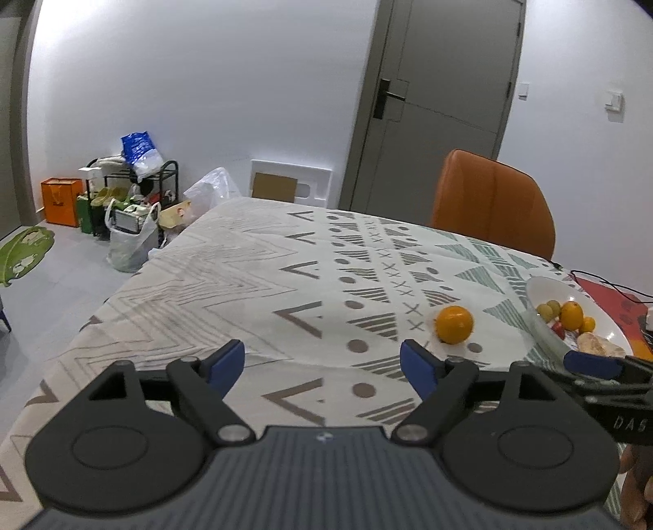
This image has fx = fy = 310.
Q1. Distance of the point at (331, 361) from the lens?
Options: 23.6 cm | 45.4 cm
A1. 23.6 cm

Q2. please estimate depth for the point at (578, 312)
Options: 30.4 cm | 58.1 cm
A2. 30.4 cm

Q3. What's the distance from my viewpoint to the point at (347, 341)?
Options: 25.8 cm | 79.9 cm | 140.6 cm | 45.4 cm
A3. 25.8 cm

Q4. How do the point at (205, 111) and the point at (178, 275) compare, which is closer to the camera?
Options: the point at (178, 275) | the point at (205, 111)
A4. the point at (178, 275)

Q5. dist the point at (538, 140) to the point at (347, 341)?
Options: 157.0 cm | 261.8 cm
A5. 157.0 cm

Q6. If I'm looking through this camera, how far away is the point at (538, 140)?
Options: 244.2 cm | 519.3 cm | 114.9 cm
A6. 114.9 cm

Q7. What's the spatial distance between the point at (205, 111) and the point at (156, 60)?
Options: 50.5 cm | 26.6 cm | 96.1 cm
A7. 50.5 cm

